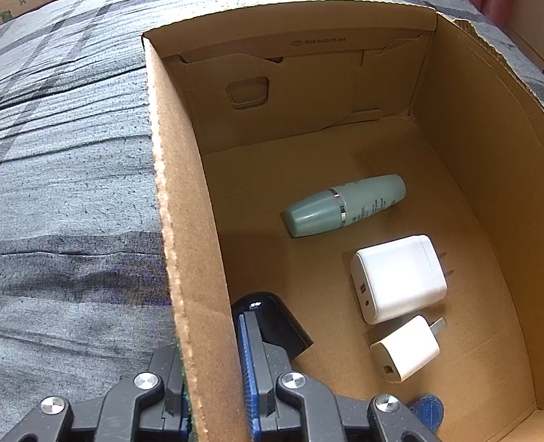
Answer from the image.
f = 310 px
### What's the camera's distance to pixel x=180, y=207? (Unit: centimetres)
The camera is 9.5 cm from pixel x=180, y=207.

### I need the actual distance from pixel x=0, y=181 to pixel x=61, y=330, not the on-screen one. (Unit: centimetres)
I'd say 20.7 cm.

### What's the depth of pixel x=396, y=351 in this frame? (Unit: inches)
Estimated at 5.6 in.

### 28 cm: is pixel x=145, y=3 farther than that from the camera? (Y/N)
Y.

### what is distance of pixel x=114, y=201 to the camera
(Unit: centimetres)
About 21.8 cm from the camera.

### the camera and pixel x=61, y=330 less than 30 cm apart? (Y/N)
Y.

